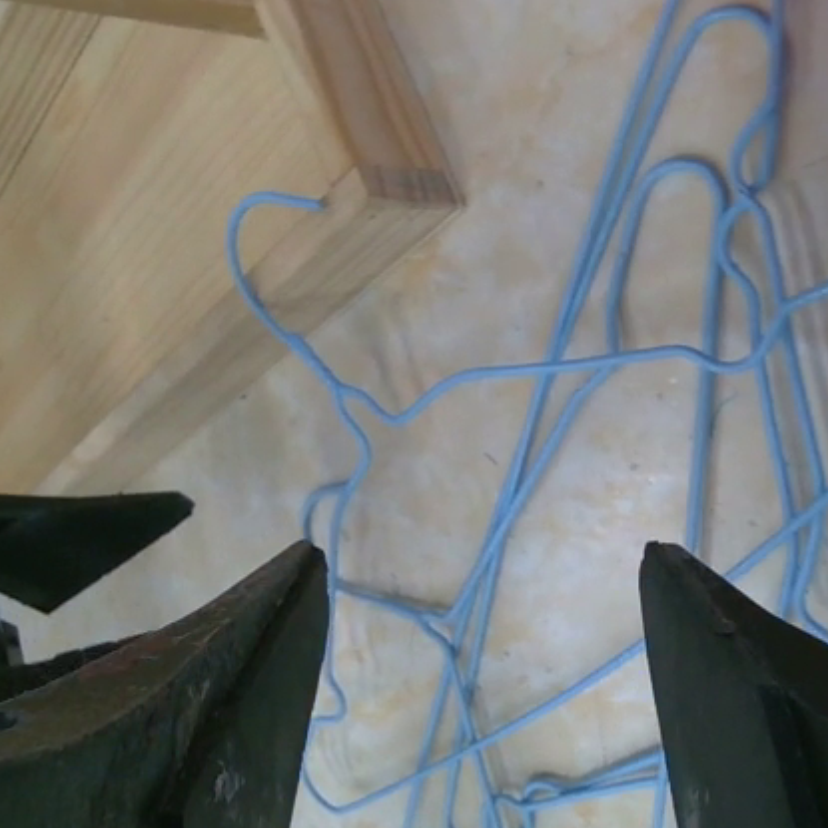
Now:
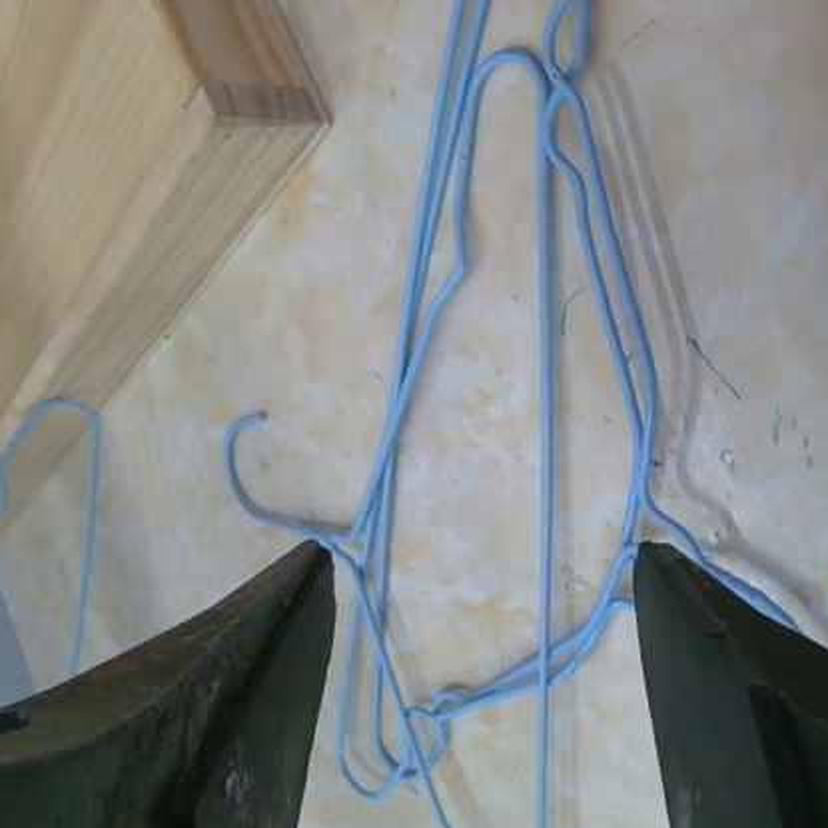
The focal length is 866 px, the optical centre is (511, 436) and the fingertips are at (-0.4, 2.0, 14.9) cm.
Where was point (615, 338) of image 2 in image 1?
[776, 445]
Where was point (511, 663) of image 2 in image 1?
[617, 757]
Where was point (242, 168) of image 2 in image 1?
[374, 245]
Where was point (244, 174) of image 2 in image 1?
[374, 250]
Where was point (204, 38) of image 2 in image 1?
[357, 121]
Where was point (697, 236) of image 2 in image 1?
out of view
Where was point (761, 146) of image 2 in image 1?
out of view
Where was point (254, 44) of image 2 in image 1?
[398, 127]
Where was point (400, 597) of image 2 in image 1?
[491, 680]
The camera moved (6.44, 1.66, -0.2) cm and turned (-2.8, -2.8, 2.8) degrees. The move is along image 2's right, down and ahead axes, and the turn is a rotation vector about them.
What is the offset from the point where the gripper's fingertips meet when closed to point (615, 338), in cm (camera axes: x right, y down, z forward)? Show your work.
In image 1: (776, 445)
Lens distortion: small
With the camera's turn undone = (776, 445) rotated by (2.8, 2.8, -2.8) degrees = (822, 388)
Parallax in x = 822 − 615 = 207 px
Pixels from centre = 822 − 511 = 311 px
Depth = (focal length × move right − pixels from centre × move ahead) ÷ parallax = (866 × 6.44 − 311 × (-0.2)) ÷ 207 = (5577.04 − (-62.2)) ÷ 207 = 5639.24 ÷ 207 = 27.2 cm
Right of the camera = (x − centre x) × depth ÷ focal length = (615 − 511) × 27.2 ÷ 866 = 3.3 cm
Down from the camera = (y − centre y) × depth ÷ focal length = (338 − 436) × 27.2 ÷ 866 = -3.1 cm
From the fingertips = (right, down, depth) − fingertips = (3.3, -3.1, 27.2) − (-0.4, 2.0, 14.9) = (3.7, -5.1, 12.3) cm
Between the fingers? no
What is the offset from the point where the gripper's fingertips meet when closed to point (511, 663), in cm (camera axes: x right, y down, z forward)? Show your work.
In image 1: (617, 757)
Lens distortion: small
With the camera's turn undone = (617, 757) rotated by (2.8, 2.8, -2.8) degrees = (673, 705)
Parallax in x = 673 − 511 = 162 px
Pixels from centre = 673 − 511 = 162 px
Depth = (focal length × move right − pixels from centre × move ahead) ÷ parallax = (866 × 6.44 − 162 × (-0.2)) ÷ 162 = (5577.04 − (-32.4)) ÷ 162 = 5609.44 ÷ 162 = 34.6 cm
Right of the camera = (x − centre x) × depth ÷ focal length = (511 − 511) × 34.6 ÷ 866 = 0.0 cm
Down from the camera = (y − centre y) × depth ÷ focal length = (663 − 436) × 34.6 ÷ 866 = 9.1 cm
From the fingertips = (right, down, depth) − fingertips = (0.0, 9.1, 34.6) − (-0.4, 2.0, 14.9) = (0.4, 7.1, 19.7) cm
Between the fingers? no
